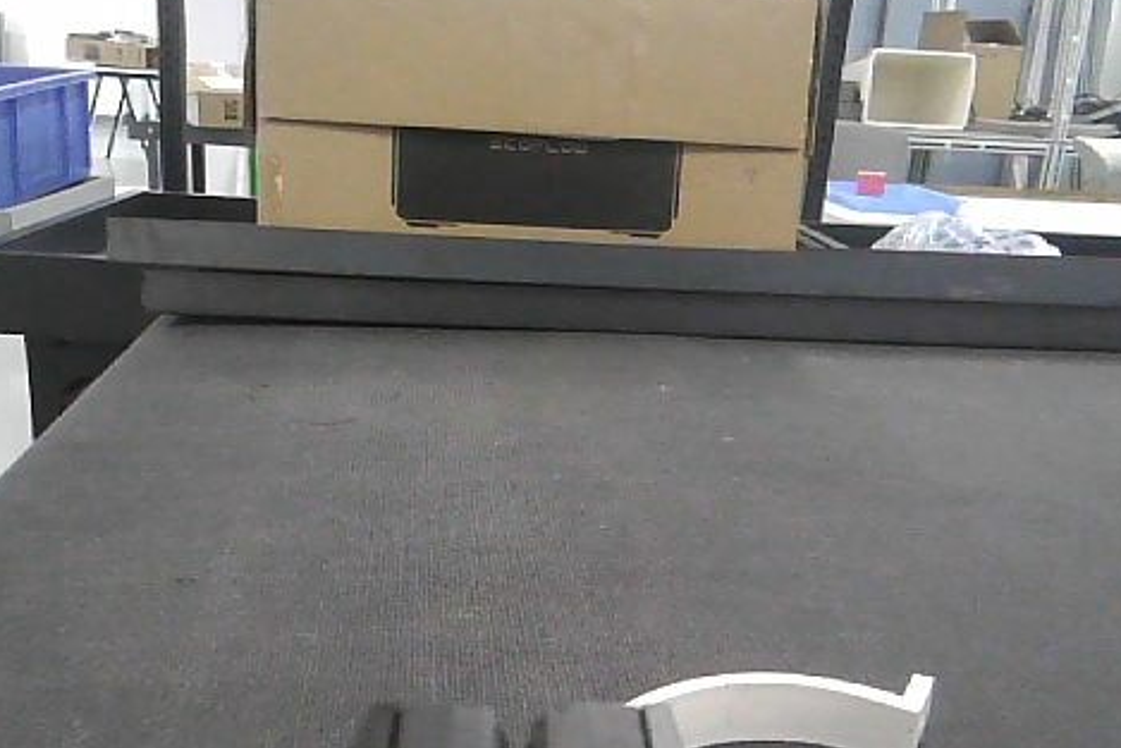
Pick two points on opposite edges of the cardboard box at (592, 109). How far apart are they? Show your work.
True size: about 45.4 cm
Edge pixels: (258, 88), (809, 123)
Size in pixels = sqrt((809 - 258)^2 + (123 - 88)^2) = 552 px
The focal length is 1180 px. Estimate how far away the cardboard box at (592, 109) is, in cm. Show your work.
Depth = focal length * true size / size in pixels = 1180 * 45.4 / 552 = 97.1 cm
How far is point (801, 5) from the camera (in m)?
0.972
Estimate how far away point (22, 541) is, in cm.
55.6
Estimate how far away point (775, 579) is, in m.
0.551
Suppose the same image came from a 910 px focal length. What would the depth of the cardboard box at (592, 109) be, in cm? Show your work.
Depth = focal length * true size / size in pixels = 910 * 45.4 / 552 = 74.8 cm
